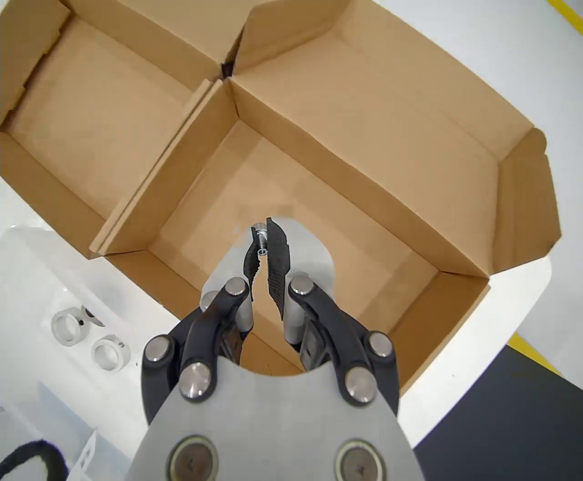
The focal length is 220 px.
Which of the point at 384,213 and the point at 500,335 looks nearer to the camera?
the point at 384,213

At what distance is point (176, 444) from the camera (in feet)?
0.15

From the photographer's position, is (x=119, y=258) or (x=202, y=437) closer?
(x=202, y=437)

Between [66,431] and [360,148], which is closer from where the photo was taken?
[360,148]

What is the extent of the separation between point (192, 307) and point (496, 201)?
0.37 meters

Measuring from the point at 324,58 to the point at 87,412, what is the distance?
587mm

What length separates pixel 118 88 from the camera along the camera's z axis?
10.70 inches

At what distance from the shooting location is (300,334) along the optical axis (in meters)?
0.09

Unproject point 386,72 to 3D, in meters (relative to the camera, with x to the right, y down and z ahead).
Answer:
(0.144, -0.223, 0.281)

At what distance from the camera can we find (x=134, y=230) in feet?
0.76

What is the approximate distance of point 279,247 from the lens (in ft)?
0.37

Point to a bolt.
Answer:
(260, 240)

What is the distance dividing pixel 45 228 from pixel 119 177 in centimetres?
13.4

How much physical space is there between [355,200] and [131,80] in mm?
322

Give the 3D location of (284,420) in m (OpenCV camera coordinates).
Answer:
(0.001, 0.045, 0.051)

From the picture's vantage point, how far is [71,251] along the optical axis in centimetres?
28.4

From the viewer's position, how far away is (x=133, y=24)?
0.22 meters

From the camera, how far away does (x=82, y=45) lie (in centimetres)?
27.2
